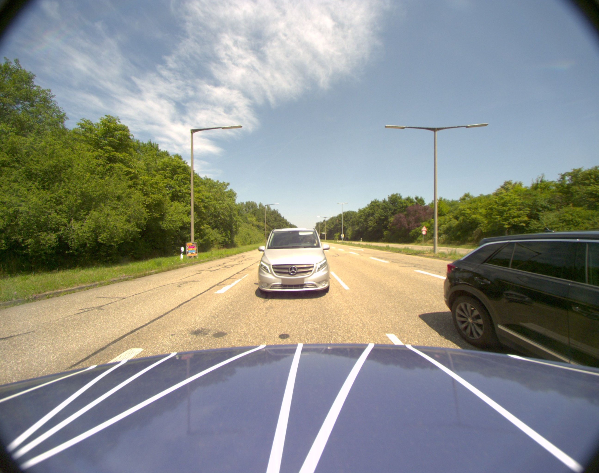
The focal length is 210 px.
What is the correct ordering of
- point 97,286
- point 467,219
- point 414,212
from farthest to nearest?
point 414,212
point 467,219
point 97,286

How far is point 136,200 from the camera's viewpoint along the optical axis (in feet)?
39.1

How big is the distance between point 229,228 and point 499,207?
38.5 metres

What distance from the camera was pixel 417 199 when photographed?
47.4 m

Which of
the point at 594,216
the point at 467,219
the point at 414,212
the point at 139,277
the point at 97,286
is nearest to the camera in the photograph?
the point at 97,286

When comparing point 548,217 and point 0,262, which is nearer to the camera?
point 0,262

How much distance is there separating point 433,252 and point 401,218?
3202 centimetres

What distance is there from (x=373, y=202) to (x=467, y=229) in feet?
118

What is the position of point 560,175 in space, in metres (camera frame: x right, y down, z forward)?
(27.57, -6.68, 22.33)

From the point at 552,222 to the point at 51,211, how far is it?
3686 cm

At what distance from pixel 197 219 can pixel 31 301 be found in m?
17.5

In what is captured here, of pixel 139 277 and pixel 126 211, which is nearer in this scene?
pixel 139 277

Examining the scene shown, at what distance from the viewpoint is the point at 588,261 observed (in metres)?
1.80

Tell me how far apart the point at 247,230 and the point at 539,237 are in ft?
158

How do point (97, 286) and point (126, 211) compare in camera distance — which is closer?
point (97, 286)

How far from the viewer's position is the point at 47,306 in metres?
5.49

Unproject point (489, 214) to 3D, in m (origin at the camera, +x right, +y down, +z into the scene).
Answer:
(26.25, -3.37, 29.18)

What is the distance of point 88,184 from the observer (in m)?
9.88

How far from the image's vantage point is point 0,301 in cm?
528

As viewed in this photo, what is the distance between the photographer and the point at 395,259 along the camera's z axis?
1426 cm

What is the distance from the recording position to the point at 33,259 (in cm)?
1013

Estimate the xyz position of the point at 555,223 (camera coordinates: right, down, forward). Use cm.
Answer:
(2474, -146, 2040)

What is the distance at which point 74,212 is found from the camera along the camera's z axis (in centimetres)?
962
